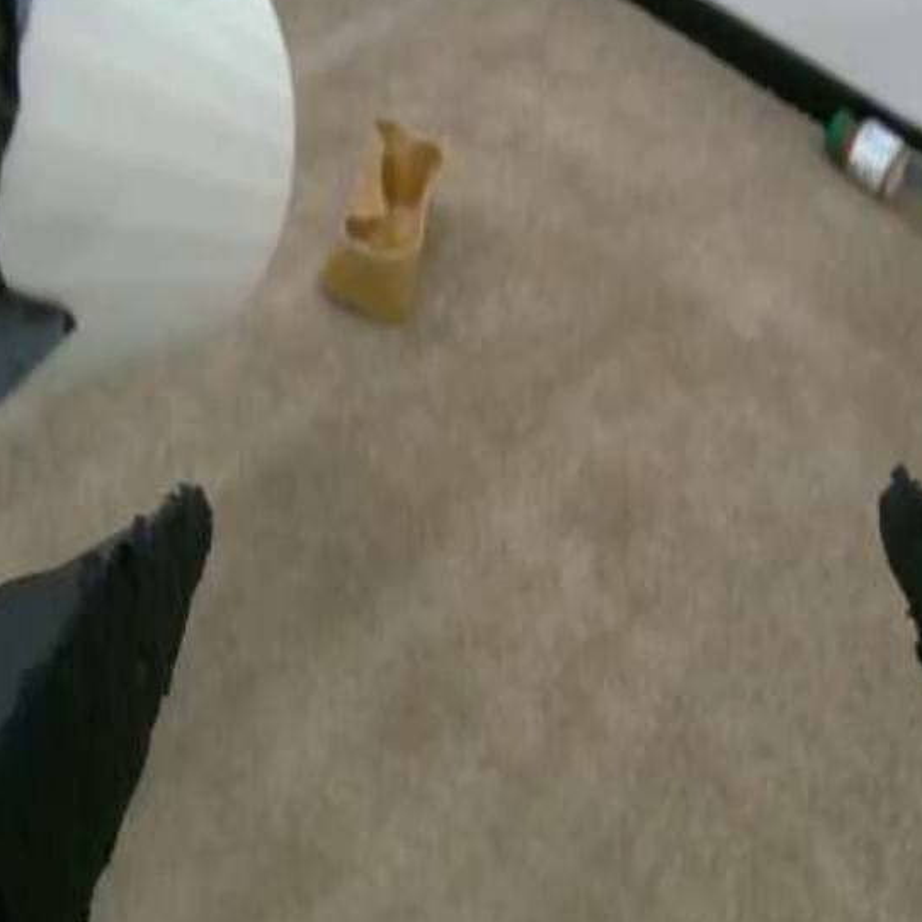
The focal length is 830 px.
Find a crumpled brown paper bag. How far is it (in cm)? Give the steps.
Location: (388, 220)
Endpoints: (348, 209), (425, 235)
Size in pixels = √((425 - 348)² + (235 - 209)²) = 81 px
True size ≈ 7.4 cm
Distance = focal length · true size / size in pixels = 830 · 7.4 / 81 = 75.8 cm
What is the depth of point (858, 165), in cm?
100.5
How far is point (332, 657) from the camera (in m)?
0.61
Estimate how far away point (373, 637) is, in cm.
62.1
